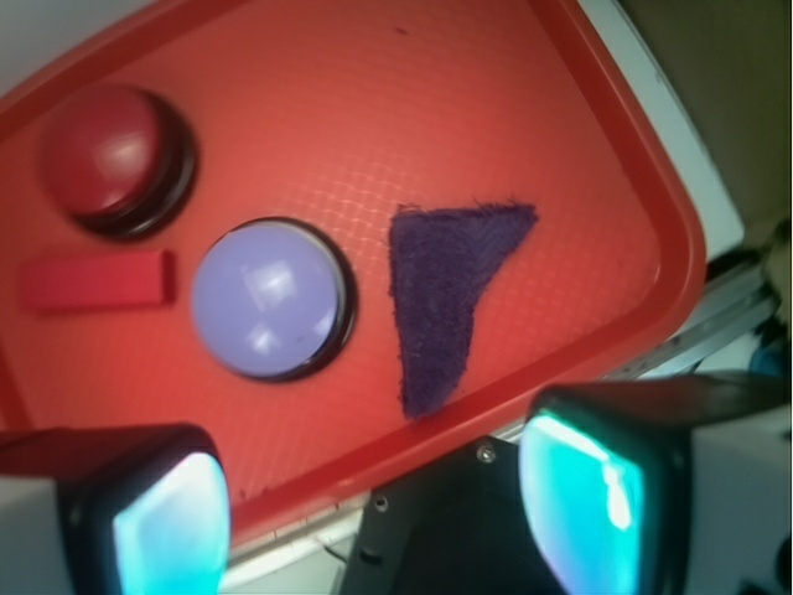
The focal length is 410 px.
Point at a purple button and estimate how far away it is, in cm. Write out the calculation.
Position in the image: (274, 288)
Endpoints: (192, 299), (353, 299)
Size in pixels = 353 − 192 = 161 px
Physical size ≈ 7.8 cm
Depth = focal length × physical size ÷ size in pixels = 410 × 7.8 ÷ 161 = 19.9 cm
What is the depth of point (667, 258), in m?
0.216
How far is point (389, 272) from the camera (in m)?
0.223
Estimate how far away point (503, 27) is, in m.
0.229
